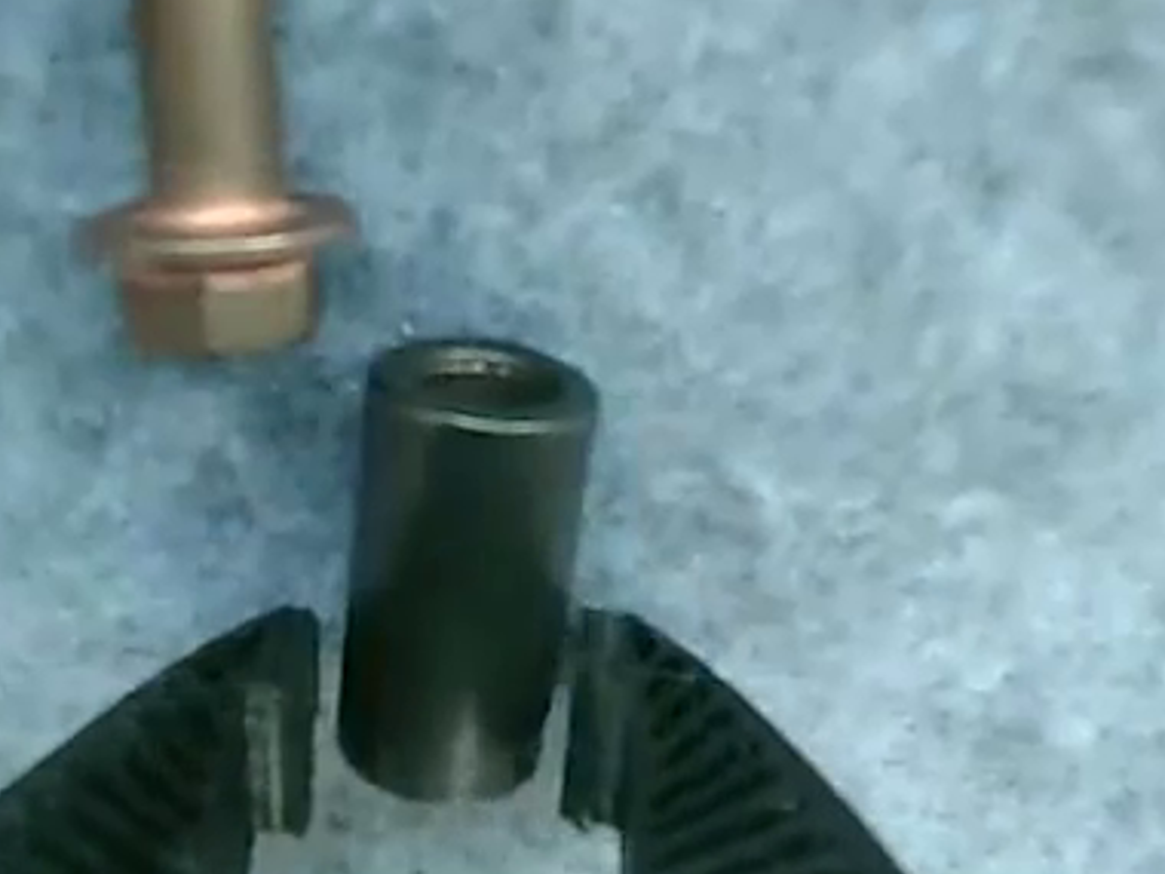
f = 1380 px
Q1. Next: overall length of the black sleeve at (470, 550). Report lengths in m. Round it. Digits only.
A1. 0.04

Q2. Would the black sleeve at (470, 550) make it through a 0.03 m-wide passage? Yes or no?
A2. Yes.

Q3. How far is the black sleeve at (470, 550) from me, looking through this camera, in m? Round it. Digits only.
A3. 0.10

